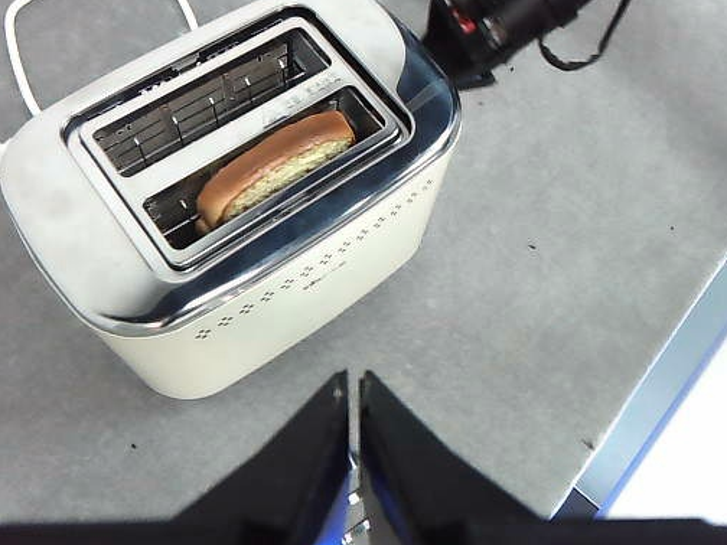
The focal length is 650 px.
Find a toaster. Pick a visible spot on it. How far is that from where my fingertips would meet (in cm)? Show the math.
Where the fingertips would meet: at (353, 392), depth ≈ 13.3 cm
Toaster: at (316, 261), depth ≈ 36.5 cm
Forward = object depth - fingertip depth = 36.5 - 13.3 = 23.2 cm
Right of the fingertips ≈ -2.1 cm
Down from the fingertips ≈ -2.6 cm
Straight-line distance = √(forward² + right² + down²) = √(23.2² + (-2.1)² + (-2.6)²) = 23.4 cm
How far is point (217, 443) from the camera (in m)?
0.468
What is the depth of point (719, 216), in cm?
57.6
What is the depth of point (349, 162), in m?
0.357
